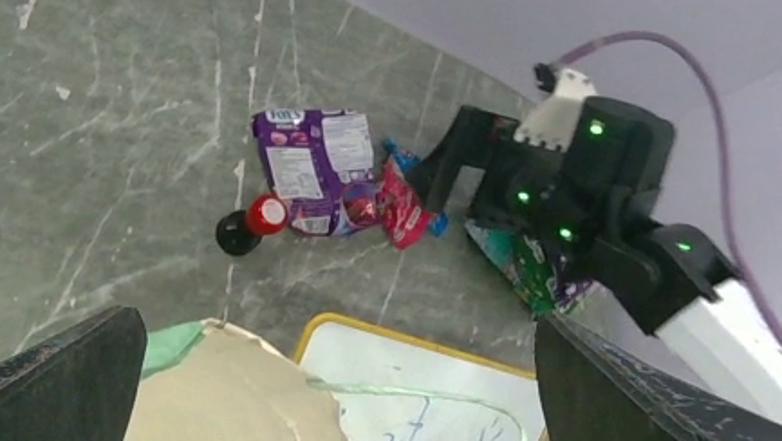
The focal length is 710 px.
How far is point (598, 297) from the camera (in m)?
1.027
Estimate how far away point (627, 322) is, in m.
1.049
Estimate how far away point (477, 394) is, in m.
0.646
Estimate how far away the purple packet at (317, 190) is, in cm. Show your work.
Actual size: about 13.6 cm
Opposite edges: (310, 111), (322, 235)
Size in pixels = sqrt((322 - 310)^2 + (235 - 111)^2) = 125 px
Distance from the camera = focal length * actual size / size in pixels = 710 * 13.6 / 125 = 77.2 cm
